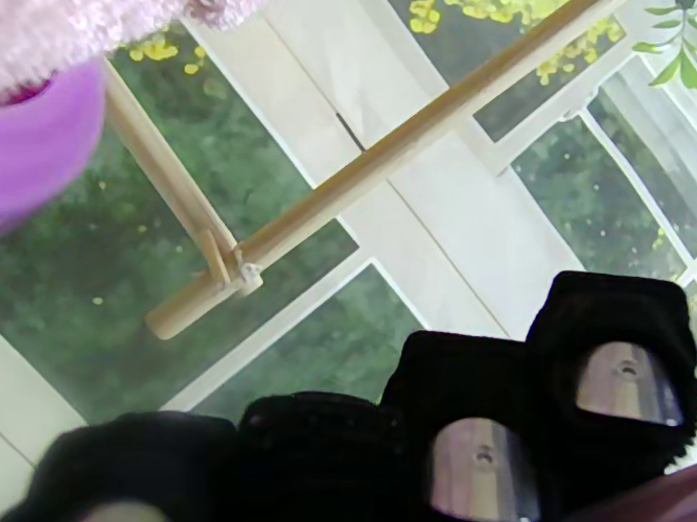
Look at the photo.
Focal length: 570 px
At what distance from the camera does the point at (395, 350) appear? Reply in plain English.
The point at (395, 350) has a depth from the camera of 437 mm.
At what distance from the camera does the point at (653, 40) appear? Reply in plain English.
The point at (653, 40) has a depth from the camera of 507 mm.
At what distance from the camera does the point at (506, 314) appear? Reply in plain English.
The point at (506, 314) has a depth from the camera of 452 mm.
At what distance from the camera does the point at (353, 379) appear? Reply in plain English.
The point at (353, 379) has a depth from the camera of 431 mm.
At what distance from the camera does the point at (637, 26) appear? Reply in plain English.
The point at (637, 26) has a depth from the camera of 505 mm.
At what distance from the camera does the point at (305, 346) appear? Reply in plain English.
The point at (305, 346) has a depth from the camera of 427 mm.
